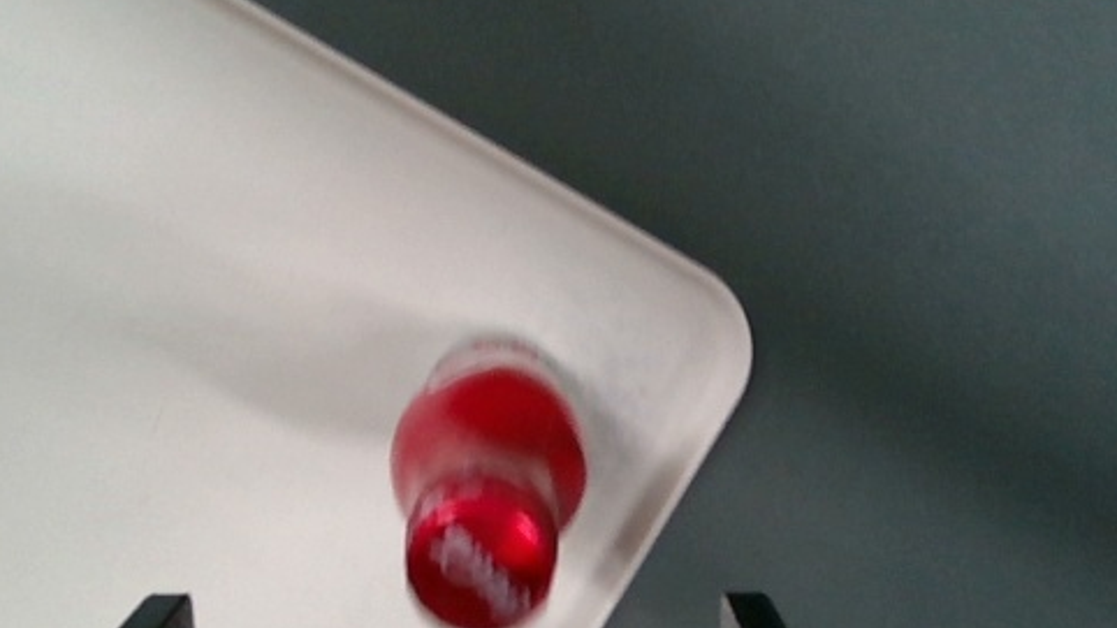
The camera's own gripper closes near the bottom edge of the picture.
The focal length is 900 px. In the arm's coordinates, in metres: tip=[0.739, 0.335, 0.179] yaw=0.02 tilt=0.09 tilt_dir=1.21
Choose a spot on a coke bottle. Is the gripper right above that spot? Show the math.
Coke bottle: at (487, 483)
Spot straight below the gripper: (451, 585)
Error right in the image ≈ 0.007 m
Error up in the image ≈ 0.017 m
Image right, in the arm's axes = (cos(yaw), sin(yaw)) = (cos(0.02), sin(0.02)) = (1.000, 0.020)
Image up, in the arm's axes = (-sin(yaw), cos(yaw)) = (-0.020, 1.000)
Move = error right × image right + error up × image up = 0.007 × (1.000, 0.020) + 0.017 × (-0.020, 1.000) = (0.007, 0.017) m
Goal = tip + move = (0.739, 0.335) + (0.007, 0.017) = (0.746, 0.352) m
Distance to move = √(0.007² + 0.017²) = 0.018 m
Lined up (within 0.02 m)? 0.018 < 0.02, so yes
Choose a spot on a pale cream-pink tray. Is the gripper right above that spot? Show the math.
Pale cream-pink tray: at (98, 256)
Spot straight below the gripper: (451, 585)
Error right in the image ≈ -0.137 m
Error up in the image ≈ 0.067 m
Image right, in the arm's axes = (cos(yaw), sin(yaw)) = (cos(0.02), sin(0.02)) = (1.000, 0.020)
Image up, in the arm's axes = (-sin(yaw), cos(yaw)) = (-0.020, 1.000)
Move = error right × image right + error up × image up = -0.137 × (1.000, 0.020) + 0.067 × (-0.020, 1.000) = (-0.138, 0.064) m
Goal = tip + move = (0.739, 0.335) + (-0.138, 0.064) = (0.601, 0.399) m
Distance to move = √((-0.138)² + 0.064²) = 0.152 m
Lined up (within 0.02 m)? 0.152 ≥ 0.02, so no
